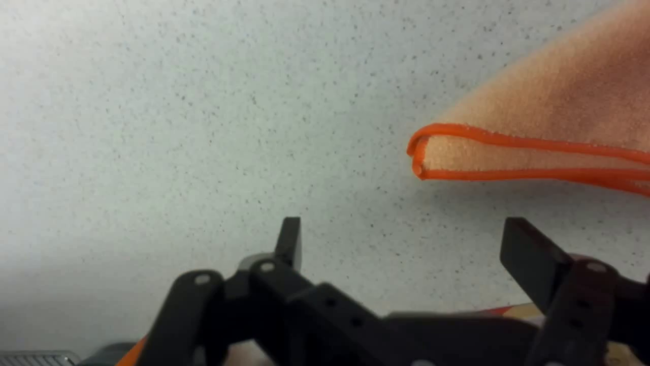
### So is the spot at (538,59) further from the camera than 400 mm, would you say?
no

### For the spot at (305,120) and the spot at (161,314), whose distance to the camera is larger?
spot at (305,120)

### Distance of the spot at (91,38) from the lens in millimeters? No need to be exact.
237

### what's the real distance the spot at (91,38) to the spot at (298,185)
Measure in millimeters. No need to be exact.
161

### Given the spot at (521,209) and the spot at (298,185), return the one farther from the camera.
spot at (298,185)

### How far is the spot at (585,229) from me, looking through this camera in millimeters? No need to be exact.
217

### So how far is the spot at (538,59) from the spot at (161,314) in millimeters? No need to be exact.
190

